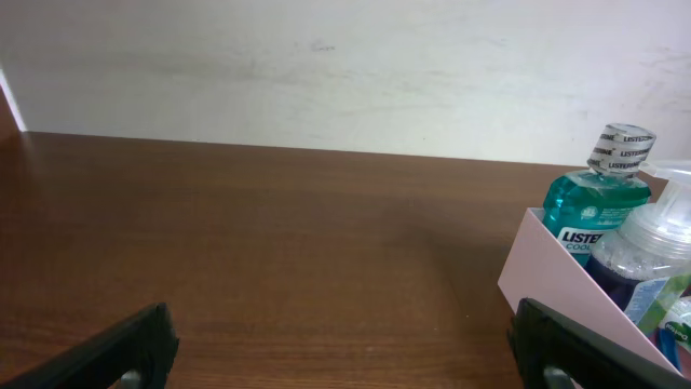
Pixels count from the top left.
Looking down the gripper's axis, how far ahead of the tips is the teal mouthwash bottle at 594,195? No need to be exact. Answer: roughly 17 centimetres
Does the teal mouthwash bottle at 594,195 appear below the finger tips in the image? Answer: no
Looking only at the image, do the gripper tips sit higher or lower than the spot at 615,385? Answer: higher
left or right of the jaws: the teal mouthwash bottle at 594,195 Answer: right
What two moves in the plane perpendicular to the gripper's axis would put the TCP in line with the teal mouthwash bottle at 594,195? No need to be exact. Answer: right: 19 centimetres, down: 5 centimetres
